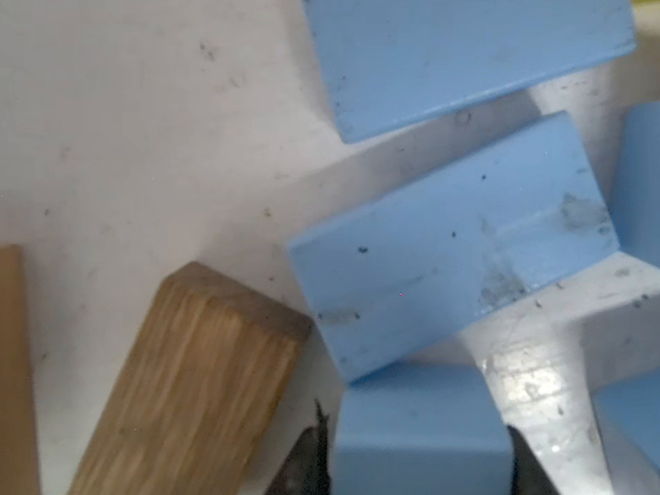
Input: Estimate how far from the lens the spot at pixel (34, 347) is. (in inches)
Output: 4.6 inches, roughly.
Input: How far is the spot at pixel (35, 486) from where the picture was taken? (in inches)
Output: Its depth is about 4.8 inches.
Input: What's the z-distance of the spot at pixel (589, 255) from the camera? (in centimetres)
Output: Looks like 8.5 centimetres.
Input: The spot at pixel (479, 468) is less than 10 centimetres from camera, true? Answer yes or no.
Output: yes
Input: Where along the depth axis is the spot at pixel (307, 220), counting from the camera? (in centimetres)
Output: I'd estimate 10.5 centimetres.
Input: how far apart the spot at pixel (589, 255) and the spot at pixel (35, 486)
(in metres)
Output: Somewhere around 0.128 metres.
